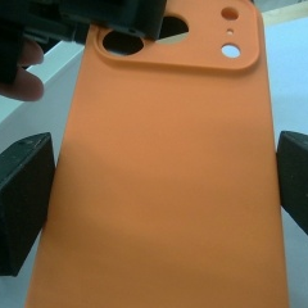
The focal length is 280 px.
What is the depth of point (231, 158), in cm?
8.9
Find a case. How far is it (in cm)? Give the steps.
Position in the image: (162, 193)
Edges: (61, 154), (275, 154)
Size in pixels = 275 - 61 = 214 px
Actual size ≈ 6.9 cm
Distance from the camera = focal length × actual size / size in pixels = 280 × 6.9 / 214 = 9.0 cm
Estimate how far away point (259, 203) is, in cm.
8.5
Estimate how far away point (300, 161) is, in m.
0.082
